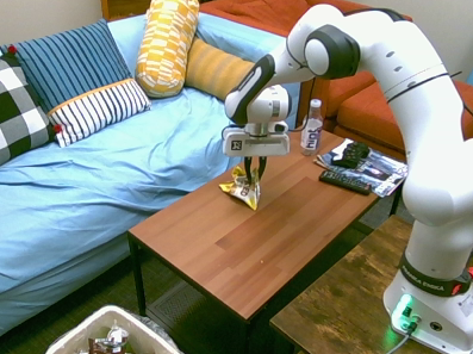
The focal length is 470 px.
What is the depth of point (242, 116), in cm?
121.8
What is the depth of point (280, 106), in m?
1.25
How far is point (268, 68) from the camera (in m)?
1.09
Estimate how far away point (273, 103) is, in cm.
124.2
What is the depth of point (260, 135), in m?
1.38
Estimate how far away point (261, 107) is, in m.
1.23
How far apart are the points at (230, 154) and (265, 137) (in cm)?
11.3
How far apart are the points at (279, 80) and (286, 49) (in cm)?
7.3
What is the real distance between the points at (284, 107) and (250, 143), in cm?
18.7
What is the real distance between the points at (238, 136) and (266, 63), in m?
0.33
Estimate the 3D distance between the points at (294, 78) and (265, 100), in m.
0.16
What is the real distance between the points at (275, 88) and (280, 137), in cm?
18.6
